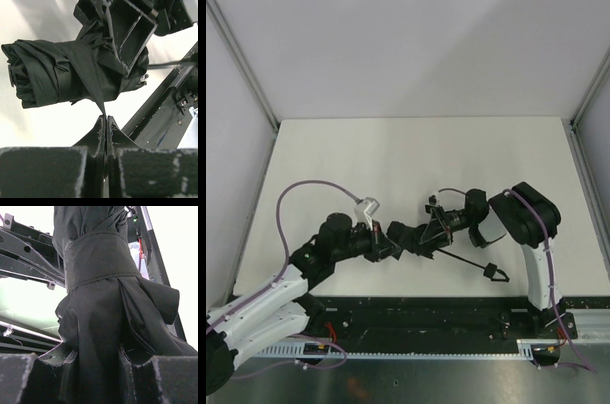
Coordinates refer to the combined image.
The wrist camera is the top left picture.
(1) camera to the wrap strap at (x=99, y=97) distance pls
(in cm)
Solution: 14.5 centimeters from the camera.
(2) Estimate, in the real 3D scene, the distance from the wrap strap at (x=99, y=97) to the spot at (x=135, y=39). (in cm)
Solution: Best guess: 8.7 centimeters.
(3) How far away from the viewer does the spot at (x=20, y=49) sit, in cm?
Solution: 13.0 centimeters, roughly.
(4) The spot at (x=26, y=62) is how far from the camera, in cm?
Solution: Maybe 12.4 centimeters.
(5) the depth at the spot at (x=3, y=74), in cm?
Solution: About 21.7 centimeters.
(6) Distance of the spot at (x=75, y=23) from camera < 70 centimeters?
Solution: yes
